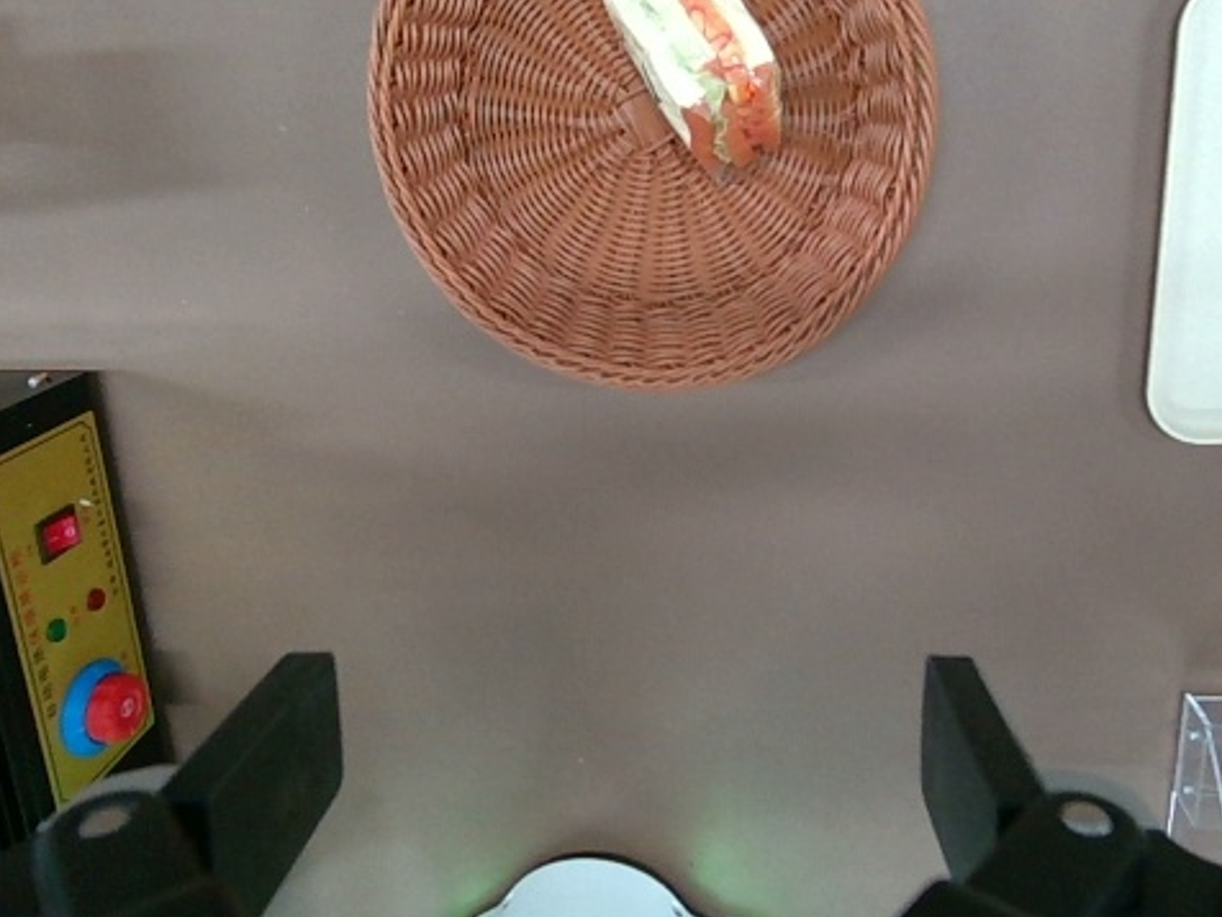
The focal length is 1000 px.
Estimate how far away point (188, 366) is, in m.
0.621
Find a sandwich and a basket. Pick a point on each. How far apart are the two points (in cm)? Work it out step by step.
Sandwich: at (684, 29), depth ≈ 44.2 cm
Basket: at (504, 214), depth ≈ 56.9 cm
Difference across the image ≈ 12.4 cm
Depth difference = 56.9 - 44.2 = 12.7 cm
Straight-line distance = √(difference across the image² + depth difference²) = √(12.4² + 12.7²) = 17.7 cm
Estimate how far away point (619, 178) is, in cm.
56.5
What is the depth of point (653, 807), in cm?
69.1
